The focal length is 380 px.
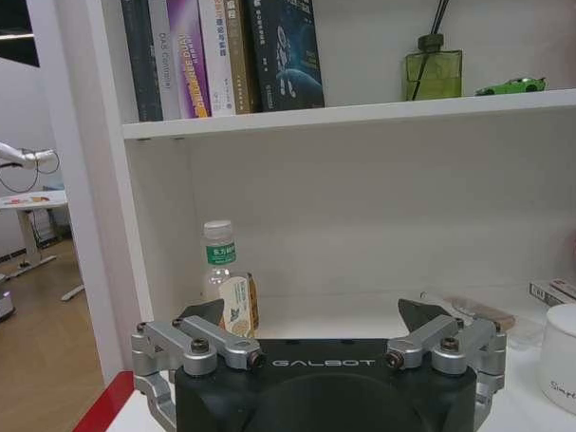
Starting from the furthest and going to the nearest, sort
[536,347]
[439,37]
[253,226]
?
1. [253,226]
2. [439,37]
3. [536,347]

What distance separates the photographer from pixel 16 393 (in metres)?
1.760

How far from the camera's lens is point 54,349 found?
2.126m

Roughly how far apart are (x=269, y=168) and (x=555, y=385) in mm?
528

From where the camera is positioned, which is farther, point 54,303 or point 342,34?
point 54,303

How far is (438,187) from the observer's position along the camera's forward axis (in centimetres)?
69.2

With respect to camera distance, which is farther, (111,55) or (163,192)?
(163,192)

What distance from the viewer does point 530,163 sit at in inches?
26.44

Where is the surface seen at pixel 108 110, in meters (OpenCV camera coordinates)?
(-0.223, -0.131, 0.466)

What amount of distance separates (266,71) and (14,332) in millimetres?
2701

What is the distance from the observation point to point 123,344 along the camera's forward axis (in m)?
0.821

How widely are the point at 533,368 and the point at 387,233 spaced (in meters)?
0.322

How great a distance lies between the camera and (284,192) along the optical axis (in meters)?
0.716

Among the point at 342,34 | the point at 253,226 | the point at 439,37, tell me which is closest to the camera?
the point at 439,37

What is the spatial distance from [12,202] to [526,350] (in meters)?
3.598

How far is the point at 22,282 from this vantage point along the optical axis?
10.810 feet

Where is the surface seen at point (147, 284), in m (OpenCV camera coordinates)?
(-0.193, 0.094, 0.513)

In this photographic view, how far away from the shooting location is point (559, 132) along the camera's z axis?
0.657 m

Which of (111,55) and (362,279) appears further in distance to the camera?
(362,279)

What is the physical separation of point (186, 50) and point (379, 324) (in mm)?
510

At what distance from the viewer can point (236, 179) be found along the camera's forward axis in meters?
0.717

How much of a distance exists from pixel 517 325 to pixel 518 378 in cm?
13.9

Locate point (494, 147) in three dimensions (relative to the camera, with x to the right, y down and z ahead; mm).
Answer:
(375, -124, 670)
